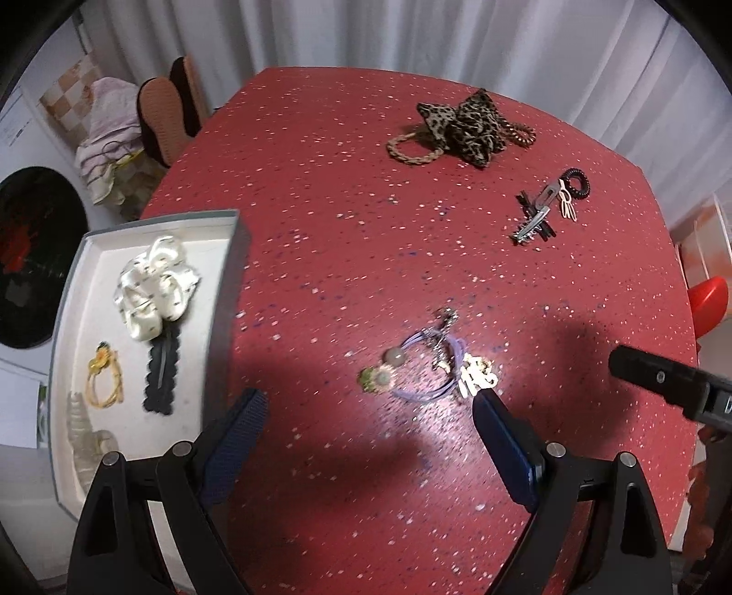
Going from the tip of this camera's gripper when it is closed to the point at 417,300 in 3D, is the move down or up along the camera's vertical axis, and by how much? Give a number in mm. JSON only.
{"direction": "up", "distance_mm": 44}

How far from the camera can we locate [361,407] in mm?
176

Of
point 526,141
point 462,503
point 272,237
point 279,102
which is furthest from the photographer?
point 279,102

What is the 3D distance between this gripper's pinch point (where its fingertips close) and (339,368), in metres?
0.057

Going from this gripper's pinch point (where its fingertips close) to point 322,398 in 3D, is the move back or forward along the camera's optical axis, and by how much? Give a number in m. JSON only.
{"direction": "forward", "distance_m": 0.047}

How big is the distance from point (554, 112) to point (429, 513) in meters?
0.774

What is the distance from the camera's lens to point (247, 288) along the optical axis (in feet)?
0.657

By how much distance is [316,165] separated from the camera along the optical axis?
0.242m

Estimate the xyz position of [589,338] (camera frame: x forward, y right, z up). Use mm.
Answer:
(196, 197, -23)

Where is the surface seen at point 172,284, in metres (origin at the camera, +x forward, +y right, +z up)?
(0.163, -0.138, 0.021)

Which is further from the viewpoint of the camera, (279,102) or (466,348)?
(279,102)

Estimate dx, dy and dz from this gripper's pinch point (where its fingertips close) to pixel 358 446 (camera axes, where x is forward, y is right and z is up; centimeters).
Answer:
(3.7, -0.7, -5.0)

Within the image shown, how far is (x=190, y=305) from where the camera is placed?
0.188m

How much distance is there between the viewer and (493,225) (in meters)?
0.226

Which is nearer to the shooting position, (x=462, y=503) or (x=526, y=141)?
(x=462, y=503)

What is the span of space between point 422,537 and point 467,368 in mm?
125

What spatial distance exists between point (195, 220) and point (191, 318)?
3.07 inches

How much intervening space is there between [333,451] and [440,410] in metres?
0.076

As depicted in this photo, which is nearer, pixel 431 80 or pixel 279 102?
pixel 279 102

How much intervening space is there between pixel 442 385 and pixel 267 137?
305mm

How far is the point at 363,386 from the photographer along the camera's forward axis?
180 millimetres

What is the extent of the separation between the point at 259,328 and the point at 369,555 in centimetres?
18.1

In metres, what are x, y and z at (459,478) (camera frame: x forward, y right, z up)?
(0.161, 0.061, -0.112)

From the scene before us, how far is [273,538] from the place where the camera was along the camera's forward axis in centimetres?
14.2

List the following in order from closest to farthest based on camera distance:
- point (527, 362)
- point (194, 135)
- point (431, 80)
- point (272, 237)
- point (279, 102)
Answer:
point (527, 362), point (272, 237), point (279, 102), point (431, 80), point (194, 135)

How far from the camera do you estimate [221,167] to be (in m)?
0.242

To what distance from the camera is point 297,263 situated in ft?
0.680
